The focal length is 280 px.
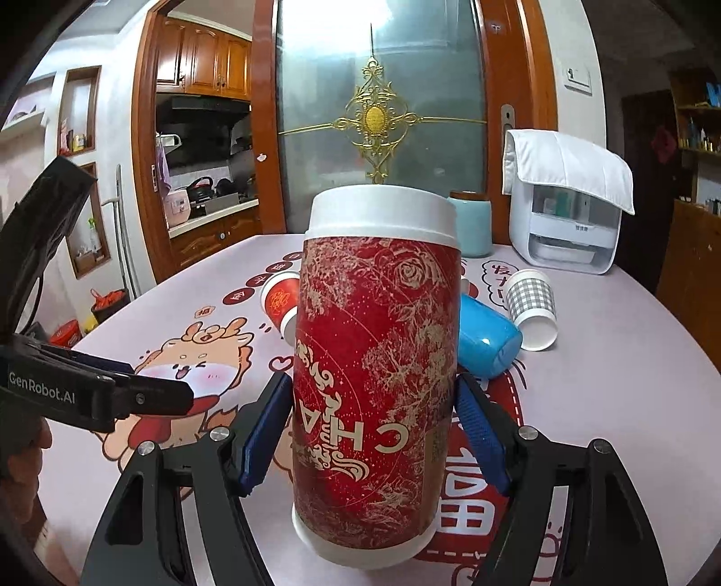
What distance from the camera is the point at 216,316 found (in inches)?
15.32

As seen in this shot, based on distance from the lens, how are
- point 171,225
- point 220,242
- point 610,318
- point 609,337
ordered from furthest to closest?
point 220,242, point 171,225, point 610,318, point 609,337

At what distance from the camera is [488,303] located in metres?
0.393

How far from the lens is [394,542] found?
0.093 metres

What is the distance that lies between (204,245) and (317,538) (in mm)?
1750

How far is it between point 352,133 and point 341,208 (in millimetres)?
737

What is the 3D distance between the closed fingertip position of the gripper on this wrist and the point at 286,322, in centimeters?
18.4

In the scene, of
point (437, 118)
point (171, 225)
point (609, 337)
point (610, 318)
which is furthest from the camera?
point (171, 225)

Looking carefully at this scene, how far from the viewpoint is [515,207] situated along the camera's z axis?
53.6cm

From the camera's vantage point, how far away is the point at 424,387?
9.4cm

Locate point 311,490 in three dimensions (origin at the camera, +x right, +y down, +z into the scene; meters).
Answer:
(-0.026, 0.077, 0.097)

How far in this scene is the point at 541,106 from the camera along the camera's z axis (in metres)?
0.461

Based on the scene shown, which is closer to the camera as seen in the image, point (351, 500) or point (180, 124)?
point (351, 500)

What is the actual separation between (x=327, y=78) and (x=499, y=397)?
2.868 ft

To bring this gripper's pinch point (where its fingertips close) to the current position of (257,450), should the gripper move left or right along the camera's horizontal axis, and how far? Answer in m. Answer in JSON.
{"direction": "left", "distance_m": 0.039}

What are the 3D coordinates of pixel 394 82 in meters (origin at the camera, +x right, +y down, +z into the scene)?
(0.057, -0.620, 0.567)

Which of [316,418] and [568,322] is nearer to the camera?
[316,418]

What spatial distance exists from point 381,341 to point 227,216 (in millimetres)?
1910

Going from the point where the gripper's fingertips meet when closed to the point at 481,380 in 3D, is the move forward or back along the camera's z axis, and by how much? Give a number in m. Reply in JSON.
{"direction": "forward", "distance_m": 0.129}

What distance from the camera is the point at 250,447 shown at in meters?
0.072

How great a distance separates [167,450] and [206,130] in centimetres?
255.9

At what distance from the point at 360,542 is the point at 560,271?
62.3cm

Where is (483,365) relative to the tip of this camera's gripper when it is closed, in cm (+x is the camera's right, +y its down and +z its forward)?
(10.0, 1.5, 10.7)

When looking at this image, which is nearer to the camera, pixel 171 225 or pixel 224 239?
pixel 171 225

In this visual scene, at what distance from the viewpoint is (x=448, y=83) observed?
53.7cm

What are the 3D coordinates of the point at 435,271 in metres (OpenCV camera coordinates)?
(0.022, -0.013, 0.095)

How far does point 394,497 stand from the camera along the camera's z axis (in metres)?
0.091
